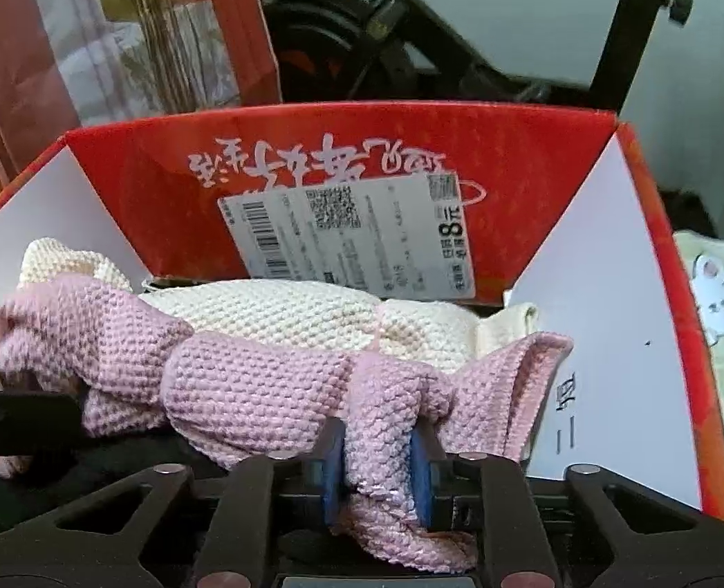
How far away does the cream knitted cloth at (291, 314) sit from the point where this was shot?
19.4 centimetres
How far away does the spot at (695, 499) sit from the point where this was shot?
8.4 centimetres
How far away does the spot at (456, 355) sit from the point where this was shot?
18.7 centimetres
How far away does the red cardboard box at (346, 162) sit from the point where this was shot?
23.7 centimetres
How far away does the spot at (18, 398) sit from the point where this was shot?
12.7 centimetres
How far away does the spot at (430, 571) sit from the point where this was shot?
11.8 centimetres
